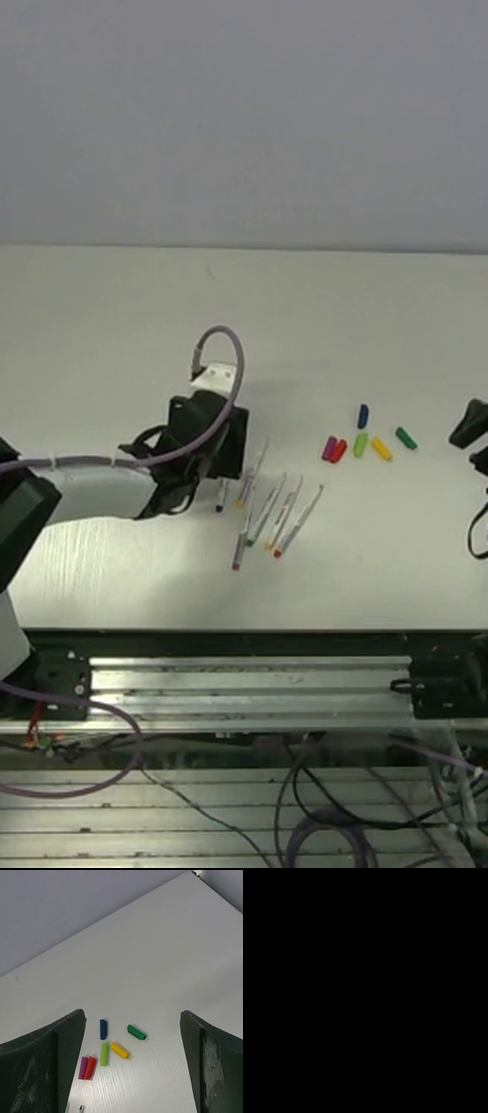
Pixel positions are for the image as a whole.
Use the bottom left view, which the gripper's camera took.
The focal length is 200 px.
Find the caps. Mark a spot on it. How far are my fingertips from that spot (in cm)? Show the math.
Where the fingertips would meet: pixel (135, 1012), depth: about 14.9 cm
Caps: pixel (107, 1047), depth: about 38.2 cm
Forward = object depth - fingertip depth = 38.2 - 14.9 = 23.3 cm
Right of the fingertips: about -6.0 cm
Down from the fingertips: about 9.3 cm
Straight-line distance = sqrt(forward^2 + right^2 + down^2) = sqrt(23.3^2 + (-6.0)^2 + 9.3^2) = 25.8 cm
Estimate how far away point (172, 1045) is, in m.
0.345
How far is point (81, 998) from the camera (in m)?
0.480
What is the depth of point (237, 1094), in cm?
6.5
